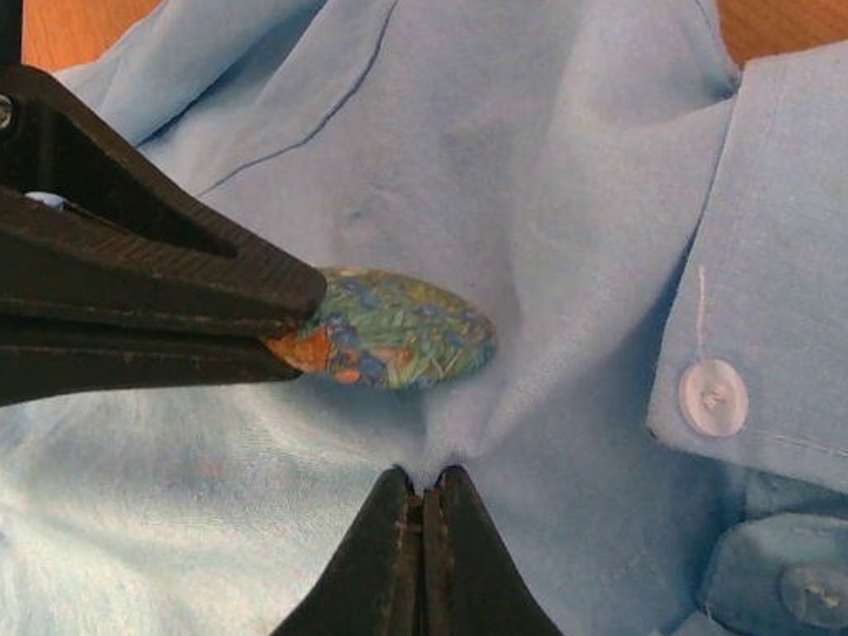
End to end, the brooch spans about 1.1 in.
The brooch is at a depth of 3.8 in.
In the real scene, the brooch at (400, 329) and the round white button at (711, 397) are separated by 1.9 in, point to point.
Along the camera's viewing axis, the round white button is 3.8 in out.
